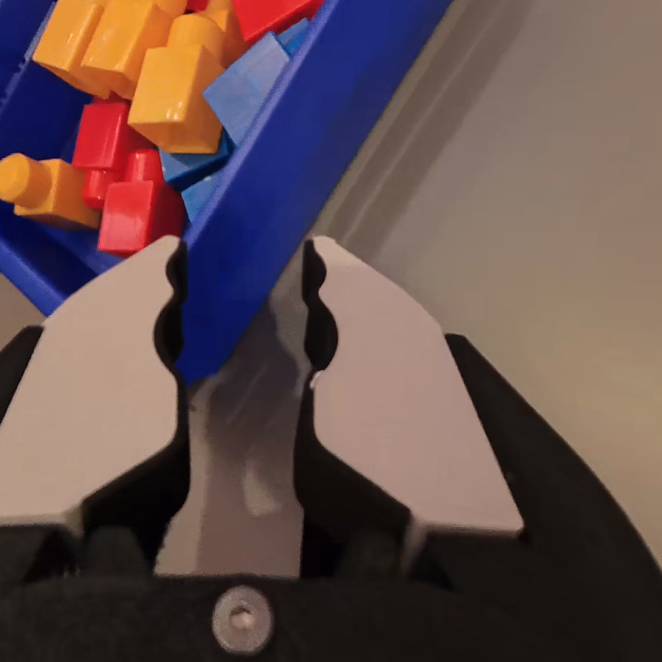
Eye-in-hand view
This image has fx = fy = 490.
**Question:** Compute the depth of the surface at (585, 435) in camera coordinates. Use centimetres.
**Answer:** roughly 21 cm

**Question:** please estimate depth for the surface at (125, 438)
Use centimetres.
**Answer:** roughly 7 cm

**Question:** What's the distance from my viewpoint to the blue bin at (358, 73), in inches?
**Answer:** roughly 7 in

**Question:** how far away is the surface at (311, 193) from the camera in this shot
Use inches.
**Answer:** roughly 8 in

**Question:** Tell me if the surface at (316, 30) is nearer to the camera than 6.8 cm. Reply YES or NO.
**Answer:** NO

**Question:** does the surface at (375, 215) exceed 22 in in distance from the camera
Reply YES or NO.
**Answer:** NO

